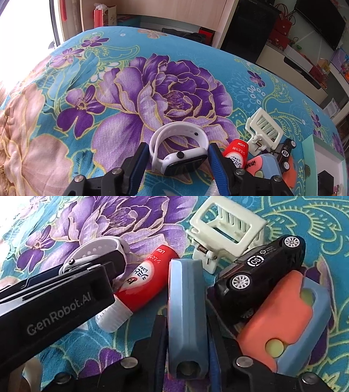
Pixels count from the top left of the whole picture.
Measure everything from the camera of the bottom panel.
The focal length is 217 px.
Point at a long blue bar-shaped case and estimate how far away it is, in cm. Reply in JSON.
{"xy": [186, 316], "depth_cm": 10.2}
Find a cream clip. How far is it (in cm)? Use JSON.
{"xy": [226, 228], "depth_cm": 16.6}
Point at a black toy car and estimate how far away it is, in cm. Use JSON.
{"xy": [261, 266], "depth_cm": 11.8}
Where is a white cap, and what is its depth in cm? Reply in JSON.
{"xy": [113, 316], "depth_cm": 13.9}
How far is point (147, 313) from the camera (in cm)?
14.9
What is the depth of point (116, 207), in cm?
24.0
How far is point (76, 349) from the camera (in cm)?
14.0
